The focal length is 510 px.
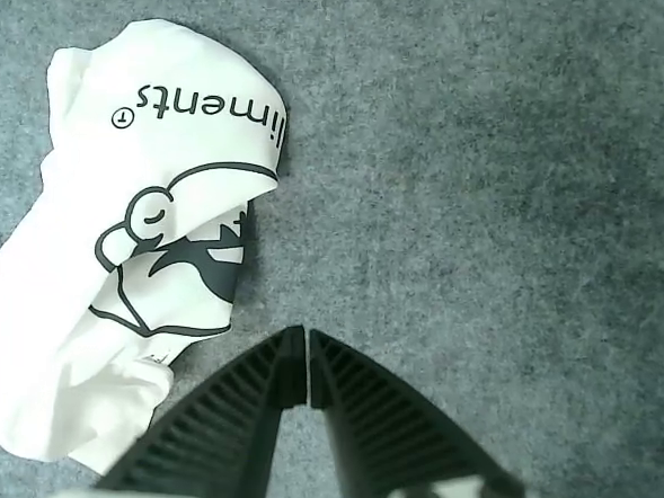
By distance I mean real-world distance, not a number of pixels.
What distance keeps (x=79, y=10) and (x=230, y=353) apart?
218 mm

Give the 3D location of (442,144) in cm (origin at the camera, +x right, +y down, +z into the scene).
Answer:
(5.8, -5.5, 26.8)

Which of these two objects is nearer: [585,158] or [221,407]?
[221,407]

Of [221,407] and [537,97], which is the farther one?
[537,97]

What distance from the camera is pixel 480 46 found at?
26.5 cm

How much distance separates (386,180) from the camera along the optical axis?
272mm

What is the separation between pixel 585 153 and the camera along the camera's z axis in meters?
0.257

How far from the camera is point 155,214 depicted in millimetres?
238

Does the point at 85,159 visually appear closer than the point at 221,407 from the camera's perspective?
No

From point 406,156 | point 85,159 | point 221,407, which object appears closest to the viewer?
point 221,407

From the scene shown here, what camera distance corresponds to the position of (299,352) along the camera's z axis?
0.405 feet

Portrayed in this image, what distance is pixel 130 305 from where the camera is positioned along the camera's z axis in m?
0.238

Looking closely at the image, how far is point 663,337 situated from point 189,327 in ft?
0.768

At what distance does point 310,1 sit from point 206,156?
4.13 inches

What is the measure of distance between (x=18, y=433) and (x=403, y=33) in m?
0.268

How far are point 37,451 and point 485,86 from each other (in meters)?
0.278

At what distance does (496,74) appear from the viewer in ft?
0.866

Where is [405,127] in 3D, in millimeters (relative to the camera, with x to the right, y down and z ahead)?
(39, -64, 270)

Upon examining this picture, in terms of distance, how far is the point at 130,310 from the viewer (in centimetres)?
23.8

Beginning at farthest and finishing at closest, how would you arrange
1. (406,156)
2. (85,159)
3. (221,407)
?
(406,156) > (85,159) > (221,407)

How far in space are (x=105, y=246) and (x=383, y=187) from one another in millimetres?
140

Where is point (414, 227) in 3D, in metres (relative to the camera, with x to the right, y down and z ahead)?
(0.044, -0.012, 0.270)

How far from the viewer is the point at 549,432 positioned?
261 mm
